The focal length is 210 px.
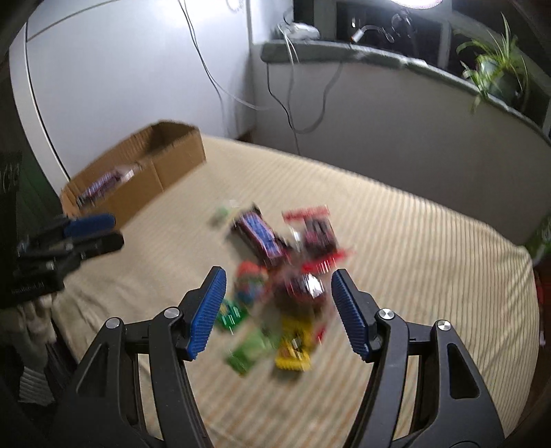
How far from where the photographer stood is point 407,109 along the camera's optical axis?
432 millimetres

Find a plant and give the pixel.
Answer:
(496, 72)

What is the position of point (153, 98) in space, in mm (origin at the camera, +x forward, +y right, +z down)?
(364, -280, -270)

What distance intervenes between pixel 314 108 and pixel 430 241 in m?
0.518

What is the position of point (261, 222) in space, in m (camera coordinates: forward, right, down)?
(0.234, -0.018, 0.006)

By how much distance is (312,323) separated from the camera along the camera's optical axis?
16.7cm

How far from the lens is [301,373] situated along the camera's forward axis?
5.47 inches

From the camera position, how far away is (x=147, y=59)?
0.972 feet

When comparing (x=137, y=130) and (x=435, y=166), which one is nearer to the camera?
(x=137, y=130)

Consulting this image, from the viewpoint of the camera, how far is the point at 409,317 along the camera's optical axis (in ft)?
0.527

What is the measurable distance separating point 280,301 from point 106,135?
443 mm

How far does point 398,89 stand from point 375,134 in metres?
0.156

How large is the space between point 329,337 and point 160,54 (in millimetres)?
582

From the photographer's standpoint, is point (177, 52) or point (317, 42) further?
point (317, 42)

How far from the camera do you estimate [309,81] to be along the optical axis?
0.525 meters

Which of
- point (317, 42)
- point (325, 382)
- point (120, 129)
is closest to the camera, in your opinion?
point (325, 382)

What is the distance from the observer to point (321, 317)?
0.171 metres

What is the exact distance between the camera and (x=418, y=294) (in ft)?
0.576
